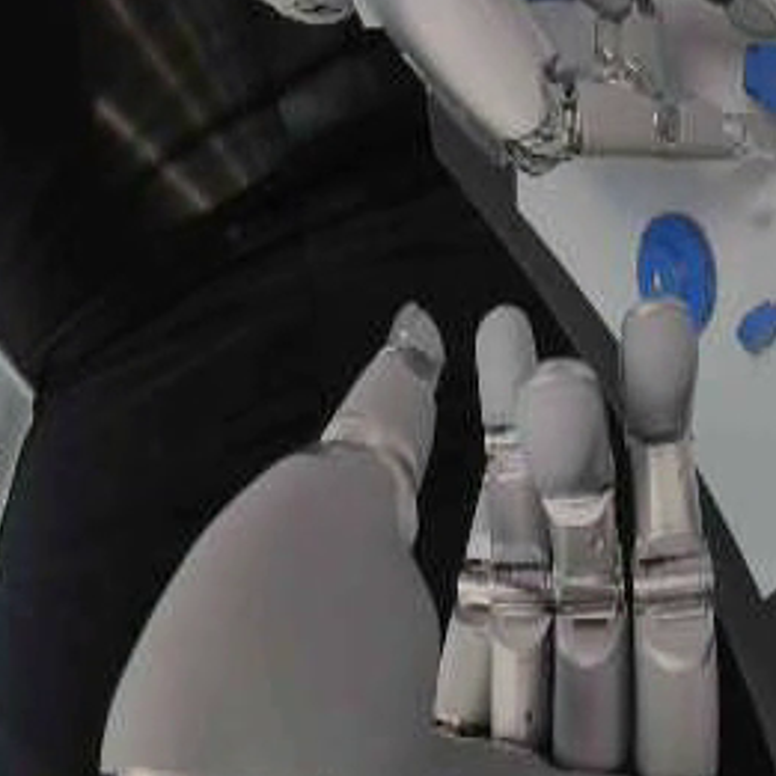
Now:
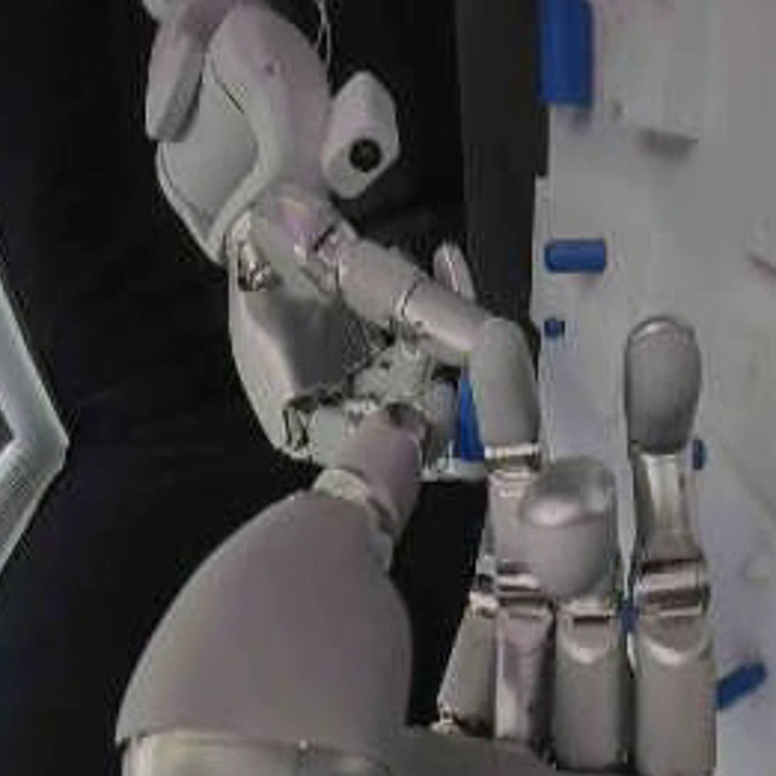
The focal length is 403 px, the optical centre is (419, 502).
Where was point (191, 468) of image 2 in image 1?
[163, 373]
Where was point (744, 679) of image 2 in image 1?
[768, 305]
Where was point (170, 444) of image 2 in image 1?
[137, 359]
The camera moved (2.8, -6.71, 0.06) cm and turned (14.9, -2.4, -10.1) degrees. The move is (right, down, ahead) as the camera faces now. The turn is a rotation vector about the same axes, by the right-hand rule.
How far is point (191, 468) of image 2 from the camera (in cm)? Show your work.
Match in image 1: (163, 373)
Lens distortion: too large to triangulate
Estimated depth ≈ 112.1 cm
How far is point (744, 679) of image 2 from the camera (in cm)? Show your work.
Match in image 1: (768, 305)
Lens distortion: too large to triangulate
Estimated depth ≈ 13.1 cm
